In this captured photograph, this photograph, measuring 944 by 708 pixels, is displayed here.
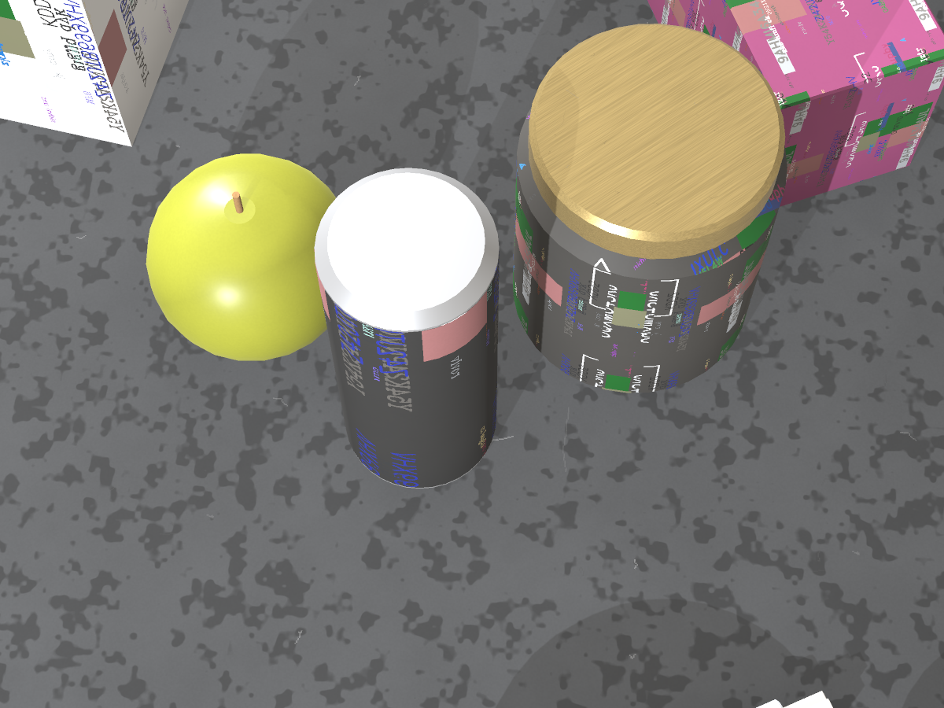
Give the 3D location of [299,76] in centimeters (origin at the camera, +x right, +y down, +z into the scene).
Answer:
(-6.7, -10.8, 68.2)

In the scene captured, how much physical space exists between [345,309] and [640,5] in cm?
25.9

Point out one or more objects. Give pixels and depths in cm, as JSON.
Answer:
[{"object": "can", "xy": [412, 322], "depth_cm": 49.0}]

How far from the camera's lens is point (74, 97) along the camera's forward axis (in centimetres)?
64.5

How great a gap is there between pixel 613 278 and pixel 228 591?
17.2 cm

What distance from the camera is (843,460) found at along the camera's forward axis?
61.3cm

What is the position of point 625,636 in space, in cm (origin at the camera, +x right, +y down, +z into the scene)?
(5.2, 9.5, 58.7)

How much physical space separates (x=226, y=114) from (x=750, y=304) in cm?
21.3

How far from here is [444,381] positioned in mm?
528

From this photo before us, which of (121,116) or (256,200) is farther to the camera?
(121,116)

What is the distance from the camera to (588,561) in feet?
1.963

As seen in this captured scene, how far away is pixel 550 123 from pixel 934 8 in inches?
9.10

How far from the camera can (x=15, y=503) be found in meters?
0.608

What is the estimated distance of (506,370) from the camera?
2.062ft

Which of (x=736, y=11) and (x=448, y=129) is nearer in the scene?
(x=736, y=11)

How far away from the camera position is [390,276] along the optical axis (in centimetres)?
49.4

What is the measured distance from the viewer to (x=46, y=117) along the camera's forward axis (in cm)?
66.4
